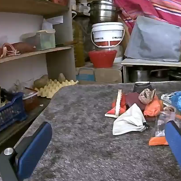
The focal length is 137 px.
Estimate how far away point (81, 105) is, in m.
0.48
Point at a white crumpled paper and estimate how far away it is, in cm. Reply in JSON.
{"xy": [128, 121], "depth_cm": 33.9}
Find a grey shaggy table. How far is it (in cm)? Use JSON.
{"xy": [85, 154], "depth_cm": 26.1}
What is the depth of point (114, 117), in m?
0.40
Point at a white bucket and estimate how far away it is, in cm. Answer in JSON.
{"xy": [107, 34], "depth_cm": 114.7}
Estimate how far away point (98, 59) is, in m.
1.01
